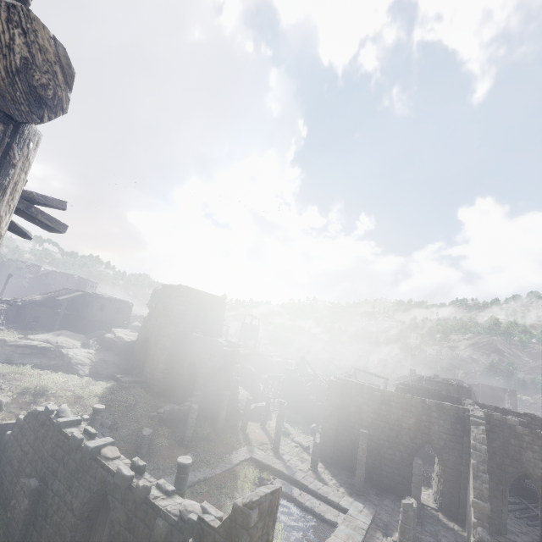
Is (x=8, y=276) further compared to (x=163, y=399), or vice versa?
(x=8, y=276)

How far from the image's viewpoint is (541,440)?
1694 centimetres

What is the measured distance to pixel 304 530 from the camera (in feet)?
46.9

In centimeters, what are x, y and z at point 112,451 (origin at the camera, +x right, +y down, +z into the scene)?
(-516, 587, 880)

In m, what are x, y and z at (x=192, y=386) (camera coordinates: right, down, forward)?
(-8.31, 12.26, 28.73)

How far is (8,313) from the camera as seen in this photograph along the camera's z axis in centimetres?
3484

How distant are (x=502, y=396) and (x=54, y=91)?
8954 cm

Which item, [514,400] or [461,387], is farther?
[514,400]

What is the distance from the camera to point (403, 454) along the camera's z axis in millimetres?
20344

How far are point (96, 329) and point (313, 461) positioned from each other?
3166cm

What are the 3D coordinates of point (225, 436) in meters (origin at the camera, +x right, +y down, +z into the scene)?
(-3.72, 13.60, 22.27)

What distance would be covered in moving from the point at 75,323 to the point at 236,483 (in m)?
30.2

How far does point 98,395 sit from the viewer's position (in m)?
20.9

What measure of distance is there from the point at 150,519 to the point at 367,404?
1976 cm

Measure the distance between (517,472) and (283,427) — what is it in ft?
63.5

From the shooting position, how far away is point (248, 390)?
3950 centimetres

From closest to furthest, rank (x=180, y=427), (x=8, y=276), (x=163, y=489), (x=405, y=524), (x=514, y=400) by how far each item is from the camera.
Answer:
1. (x=163, y=489)
2. (x=405, y=524)
3. (x=180, y=427)
4. (x=8, y=276)
5. (x=514, y=400)

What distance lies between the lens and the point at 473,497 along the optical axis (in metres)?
14.2

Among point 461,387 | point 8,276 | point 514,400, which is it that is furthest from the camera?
point 514,400

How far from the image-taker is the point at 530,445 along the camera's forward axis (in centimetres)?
1711

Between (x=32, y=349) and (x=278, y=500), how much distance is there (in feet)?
90.0

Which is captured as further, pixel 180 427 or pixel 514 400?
pixel 514 400

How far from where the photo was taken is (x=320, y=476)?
20.0 m
